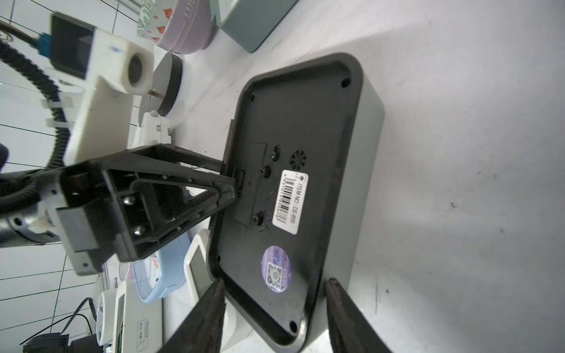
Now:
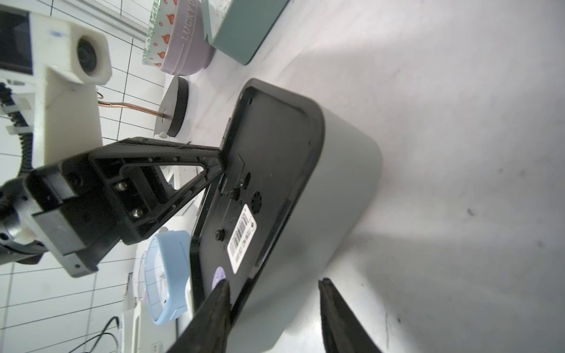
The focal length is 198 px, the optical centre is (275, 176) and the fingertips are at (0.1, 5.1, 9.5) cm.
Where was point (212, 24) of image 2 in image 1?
[220, 5]
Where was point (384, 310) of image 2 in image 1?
[375, 284]
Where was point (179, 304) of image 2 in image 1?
[170, 282]
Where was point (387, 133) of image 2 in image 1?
[389, 134]
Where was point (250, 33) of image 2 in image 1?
[261, 21]
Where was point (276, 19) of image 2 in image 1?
[288, 11]
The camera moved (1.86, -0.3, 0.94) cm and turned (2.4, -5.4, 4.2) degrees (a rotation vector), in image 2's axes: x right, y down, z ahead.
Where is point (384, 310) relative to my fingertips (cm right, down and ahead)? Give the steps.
Match in image 1: (375, 284)
Lens distortion: small
With the camera's turn undone = (375, 284) rotated by (-2.4, 5.4, -4.2) degrees = (411, 293)
Parallax in x = 411 - 384 = 27 px
Pixels from centre = 411 - 275 = 136 px
Depth = (focal length * move right - pixels from centre * move ahead) / parallax = (198 * 1.86 - 136 * 0.94) / 27 = (368.28 - 127.84) / 27 = 240.44 / 27 = 8.9 cm
Right of the camera ~ 4.9 cm
Down from the camera ~ 5.6 cm
Offset = (right, down, depth) - fingertips = (4.9, 5.6, 8.9) - (0.1, 5.1, 9.5) = (4.8, 0.5, -0.6) cm
Between the fingers? maybe
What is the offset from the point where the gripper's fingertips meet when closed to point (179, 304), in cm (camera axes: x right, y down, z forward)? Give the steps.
Match in image 1: (170, 282)
Lens distortion: small
With the camera's turn undone = (170, 282) rotated by (-2.4, 5.4, -4.2) degrees = (199, 295)
Parallax in x = 199 - 179 = 20 px
Pixels from centre = 199 - 275 = -76 px
Depth = (focal length * move right - pixels from centre * move ahead) / parallax = (198 * 1.86 - (-76) * 0.94) / 20 = (368.28 - (-71.44)) / 20 = 439.72 / 20 = 22.0 cm
Right of the camera ~ -10.7 cm
Down from the camera ~ 13.3 cm
Offset = (right, down, depth) - fingertips = (-10.7, 13.3, 22.0) - (0.1, 5.1, 9.5) = (-10.8, 8.2, 12.5) cm
Between the fingers? no
